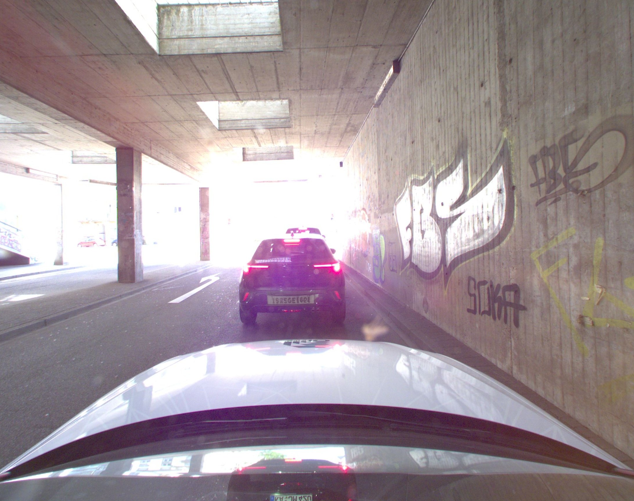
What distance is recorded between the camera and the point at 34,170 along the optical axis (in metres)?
13.1

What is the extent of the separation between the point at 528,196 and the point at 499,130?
0.79 meters

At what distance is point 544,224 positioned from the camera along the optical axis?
8.13 ft

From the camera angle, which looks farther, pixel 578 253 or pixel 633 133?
pixel 578 253

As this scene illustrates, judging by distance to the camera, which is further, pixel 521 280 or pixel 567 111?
pixel 521 280

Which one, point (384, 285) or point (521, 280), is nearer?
point (521, 280)

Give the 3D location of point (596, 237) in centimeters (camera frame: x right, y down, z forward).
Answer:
(195, -10, 208)

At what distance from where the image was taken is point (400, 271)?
595 centimetres

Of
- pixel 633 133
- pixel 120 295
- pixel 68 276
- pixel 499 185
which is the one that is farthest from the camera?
pixel 68 276

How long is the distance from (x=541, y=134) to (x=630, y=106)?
2.14 ft

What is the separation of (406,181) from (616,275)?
151 inches

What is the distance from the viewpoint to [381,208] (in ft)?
23.6

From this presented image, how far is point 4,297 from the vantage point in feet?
22.6

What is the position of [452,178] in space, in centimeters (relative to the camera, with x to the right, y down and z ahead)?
(182, -98, 387)

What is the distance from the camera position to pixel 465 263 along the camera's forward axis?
3.66 meters

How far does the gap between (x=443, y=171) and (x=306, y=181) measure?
14.0 metres

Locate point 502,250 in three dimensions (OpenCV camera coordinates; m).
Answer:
(1.88, -0.01, 2.99)

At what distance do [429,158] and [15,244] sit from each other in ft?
65.6

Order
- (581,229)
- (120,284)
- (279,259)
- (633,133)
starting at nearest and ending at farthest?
(633,133)
(581,229)
(279,259)
(120,284)

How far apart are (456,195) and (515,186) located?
1.04 metres

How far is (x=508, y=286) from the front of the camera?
2947 mm

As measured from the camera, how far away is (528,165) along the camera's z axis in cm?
259

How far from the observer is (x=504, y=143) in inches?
112
